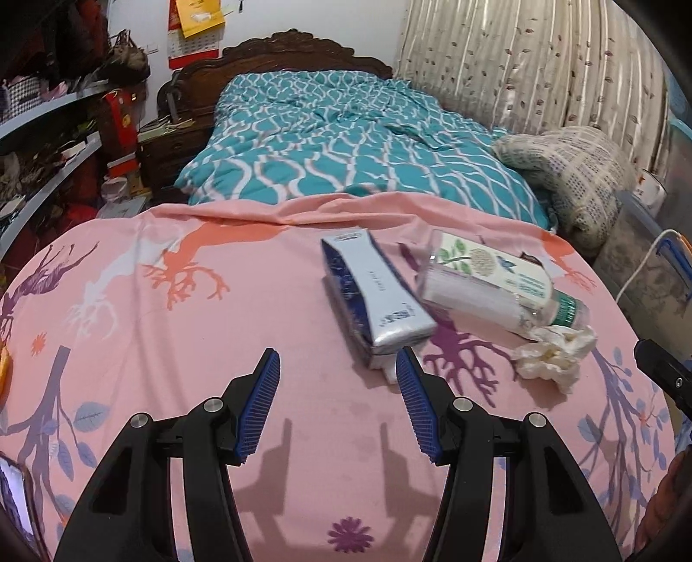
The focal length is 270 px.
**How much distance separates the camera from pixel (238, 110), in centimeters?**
Around 84.7 centimeters

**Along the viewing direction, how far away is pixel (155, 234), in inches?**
Around 11.7 inches

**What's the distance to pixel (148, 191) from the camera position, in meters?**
Around 1.339 meters

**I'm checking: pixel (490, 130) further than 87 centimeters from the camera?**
Yep

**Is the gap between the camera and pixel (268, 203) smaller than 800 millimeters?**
Yep

